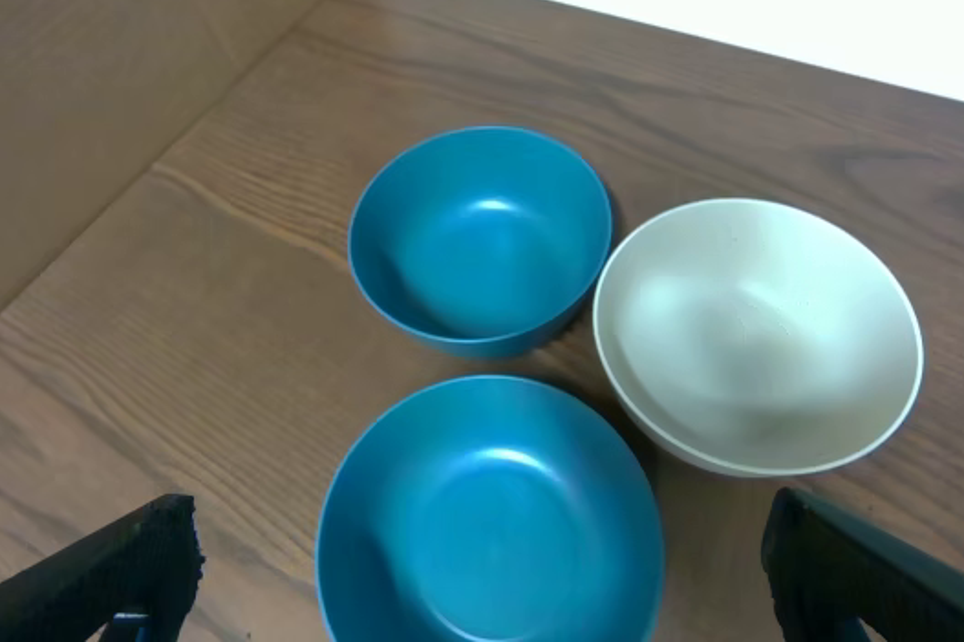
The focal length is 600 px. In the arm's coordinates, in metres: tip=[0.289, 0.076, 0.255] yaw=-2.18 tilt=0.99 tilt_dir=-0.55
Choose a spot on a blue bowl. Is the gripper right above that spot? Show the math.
Blue bowl: pixel (491, 542)
Going straight down, the gripper lands at: (513, 620)
Gap right in the image ≈ -0.012 m
Gap up in the image ≈ 0.040 m
Image right, in the arm's axes = (cos(yaw), sin(yaw)) = (cos(-2.18), sin(-2.18)) = (-0.572, -0.820)
Image up, in the arm's axes = (-sin(yaw), cos(yaw)) = (0.820, -0.572)
Move = gap right * image right + gap up * image up = -0.012 * (-0.572, -0.820) + 0.040 * (0.820, -0.572) = (0.040, -0.013) m
Target = tip + move = (0.289, 0.076) + (0.040, -0.013) = (0.329, 0.063) m
Length of the move = sqrt(0.040^2 + (-0.013)^2) = 0.042 m
Lined up (within 0.02 m)? 0.042 >= 0.02, so no
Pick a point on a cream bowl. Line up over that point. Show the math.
Cream bowl: pixel (760, 341)
Going straight down, the gripper lands at: (513, 620)
Gap right in the image ≈ 0.164 m
Gap up in the image ≈ 0.160 m
Image right, in the arm's axes = (cos(yaw), sin(yaw)) = (cos(-2.18), sin(-2.18)) = (-0.572, -0.820)
Image up, in the arm's axes = (-sin(yaw), cos(yaw)) = (0.820, -0.572)
Move = gap right * image right + gap up * image up = 0.164 * (-0.572, -0.820) + 0.160 * (0.820, -0.572) = (0.037, -0.226) m
Target = tip + move = (0.289, 0.076) + (0.037, -0.226) = (0.326, -0.150) m
Length of the move = sqrt(0.037^2 + (-0.226)^2) = 0.229 m
Already lined up (within 0.02 m)? 0.229 >= 0.02, so no
